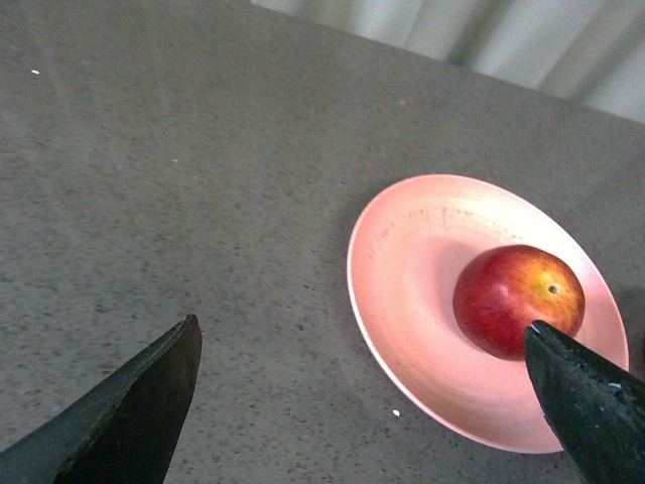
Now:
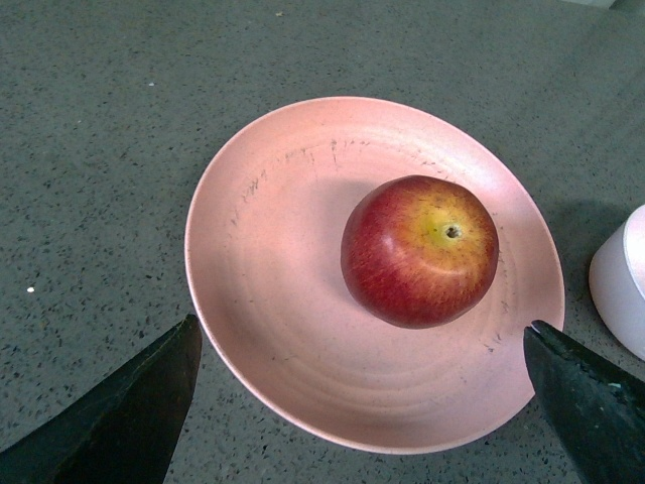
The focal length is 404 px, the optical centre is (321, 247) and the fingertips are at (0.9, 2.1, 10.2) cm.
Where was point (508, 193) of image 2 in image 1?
[582, 270]
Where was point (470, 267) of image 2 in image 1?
[565, 316]
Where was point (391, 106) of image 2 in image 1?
[493, 188]
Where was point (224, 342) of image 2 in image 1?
[371, 341]
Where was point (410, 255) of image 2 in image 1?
[522, 300]
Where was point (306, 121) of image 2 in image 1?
[427, 190]
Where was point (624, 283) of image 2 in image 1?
out of view
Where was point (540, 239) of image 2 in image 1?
[608, 311]
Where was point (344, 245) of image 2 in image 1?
[460, 287]
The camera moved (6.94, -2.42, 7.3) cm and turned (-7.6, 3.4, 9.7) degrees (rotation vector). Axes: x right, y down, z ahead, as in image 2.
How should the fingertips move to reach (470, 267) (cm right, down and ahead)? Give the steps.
Match in image 1: (565, 316)
Lens distortion: small
Corrected for the turn = (565, 316) rotated by (7.6, -3.4, -9.7) degrees = (535, 222)
Disparity in x = 535 − 470 = 65 px
Pixels from centre = 535 − 321 = 214 px
Depth = (focal length × move right − pixels from centre × move ahead) / disparity = (404 × 6.94 − 214 × 7.3) / 65 = (2803.76 − 1562.2) / 65 = 1241.56 / 65 = 19.1 cm
Right of the camera = (x − centre x) × depth / focal length = (470 − 321) × 19.1 / 404 = 7.0 cm
Down from the camera = (y − centre y) × depth / focal length = (267 − 247) × 19.1 / 404 = 0.9 cm
Offset = (right, down, depth) − fingertips = (7.0, 0.9, 19.1) − (0.9, 2.1, 10.2) = (6.1, -1.2, 8.9) cm
If I closed now, would that point be between the fingertips? no
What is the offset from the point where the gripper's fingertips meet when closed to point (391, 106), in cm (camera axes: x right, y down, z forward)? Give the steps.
Match in image 1: (493, 188)
Lens distortion: small
Corrected for the turn = (493, 188) rotated by (7.6, -3.4, -9.7) degrees = (454, 107)
Disparity in x = 454 − 391 = 63 px
Pixels from centre = 454 − 321 = 133 px
Depth = (focal length × move right − pixels from centre × move ahead) / disparity = (404 × 6.94 − 133 × 7.3) / 63 = (2803.76 − 970.9) / 63 = 1832.86 / 63 = 29.1 cm
Right of the camera = (x − centre x) × depth / focal length = (391 − 321) × 29.1 / 404 = 5.0 cm
Down from the camera = (y − centre y) × depth / focal length = (106 − 247) × 29.1 / 404 = -10.2 cm
Offset = (right, down, depth) − fingertips = (5.0, -10.2, 29.1) − (0.9, 2.1, 10.2) = (4.1, -12.3, 18.9) cm
If I closed now, would that point be between the fingertips? no
